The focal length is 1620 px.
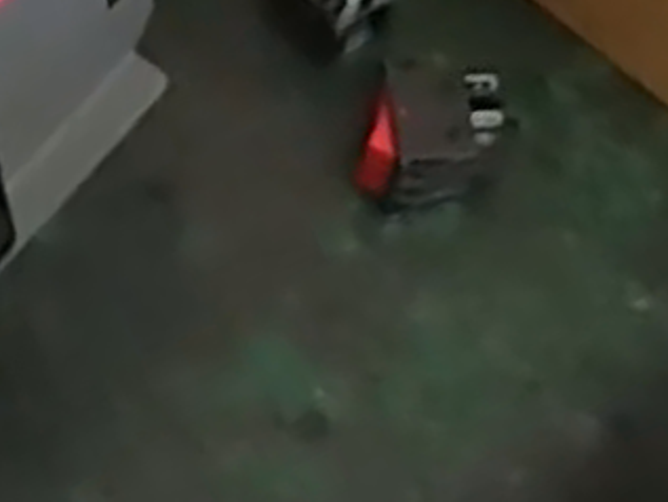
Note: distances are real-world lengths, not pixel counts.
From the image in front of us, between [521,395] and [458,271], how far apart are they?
0.116ft

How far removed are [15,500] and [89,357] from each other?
0.04m

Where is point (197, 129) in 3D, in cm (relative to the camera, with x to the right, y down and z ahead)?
(-3.6, -3.1, 41.8)

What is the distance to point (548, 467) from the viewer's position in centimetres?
38.4

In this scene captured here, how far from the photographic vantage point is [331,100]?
424mm

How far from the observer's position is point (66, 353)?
38.6cm

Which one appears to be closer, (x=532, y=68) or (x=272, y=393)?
(x=272, y=393)

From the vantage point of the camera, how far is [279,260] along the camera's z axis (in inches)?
15.91

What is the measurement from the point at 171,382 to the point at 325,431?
0.126 ft

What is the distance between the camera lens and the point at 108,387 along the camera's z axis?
1.262 feet

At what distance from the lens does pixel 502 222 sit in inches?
16.21

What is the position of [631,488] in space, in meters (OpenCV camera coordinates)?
(0.068, 0.054, 0.380)

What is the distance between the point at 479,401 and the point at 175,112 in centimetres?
10.8

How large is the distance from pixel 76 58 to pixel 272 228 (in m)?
0.07

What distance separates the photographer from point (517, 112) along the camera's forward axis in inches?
16.68

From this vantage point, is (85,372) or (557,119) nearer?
(85,372)

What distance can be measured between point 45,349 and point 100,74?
7.7 cm

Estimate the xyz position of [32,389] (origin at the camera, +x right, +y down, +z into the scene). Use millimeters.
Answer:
(-72, 33, 381)

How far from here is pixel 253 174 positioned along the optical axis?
1.358 ft

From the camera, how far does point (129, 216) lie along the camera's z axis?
1.332 ft

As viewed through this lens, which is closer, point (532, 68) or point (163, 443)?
point (163, 443)
